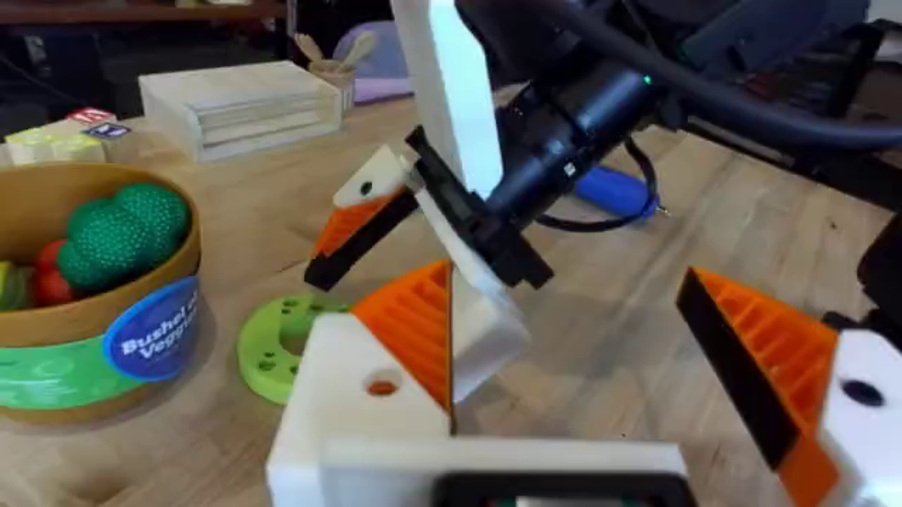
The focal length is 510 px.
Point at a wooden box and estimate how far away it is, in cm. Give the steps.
Position in the image: (240, 110)
Edges: (149, 121), (340, 101)
Span in the image = sqrt((340 - 149)^2 + (121 - 101)^2) = 192 px
Real span: about 20.8 cm
Depth = focal length * real span / span in the image = 510 * 20.8 / 192 = 55.2 cm
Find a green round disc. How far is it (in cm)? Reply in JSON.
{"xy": [279, 323], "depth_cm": 34.7}
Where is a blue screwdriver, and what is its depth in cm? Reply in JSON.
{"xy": [612, 189], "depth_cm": 57.8}
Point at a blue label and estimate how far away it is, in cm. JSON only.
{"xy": [148, 338], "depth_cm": 26.8}
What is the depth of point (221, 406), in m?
0.313
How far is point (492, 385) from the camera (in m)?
0.364
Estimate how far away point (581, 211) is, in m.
0.589
